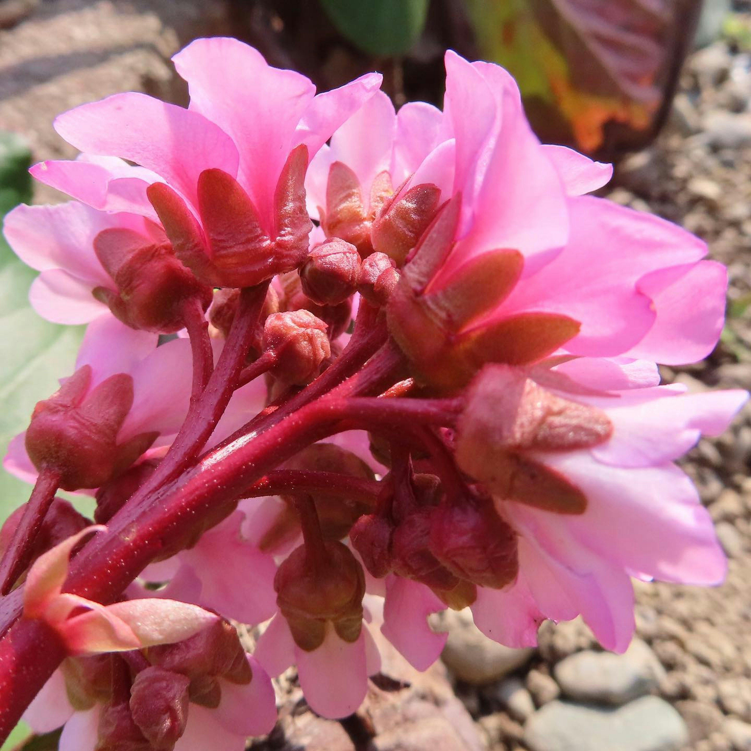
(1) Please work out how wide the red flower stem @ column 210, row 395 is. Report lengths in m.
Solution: Roughly 0.003 m.
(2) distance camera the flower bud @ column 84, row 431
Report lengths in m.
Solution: 0.146 m, roughly.
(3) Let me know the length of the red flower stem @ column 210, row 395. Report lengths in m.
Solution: My estimate is 0.028 m.
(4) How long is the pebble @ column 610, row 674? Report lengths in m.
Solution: Best guess, 0.022 m.
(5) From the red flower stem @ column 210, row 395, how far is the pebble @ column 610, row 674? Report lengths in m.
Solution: approx 0.149 m
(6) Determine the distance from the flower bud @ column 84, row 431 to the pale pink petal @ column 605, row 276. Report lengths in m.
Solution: Close to 0.062 m.
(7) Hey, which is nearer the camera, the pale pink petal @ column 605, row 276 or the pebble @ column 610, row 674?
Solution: The pale pink petal is in front.
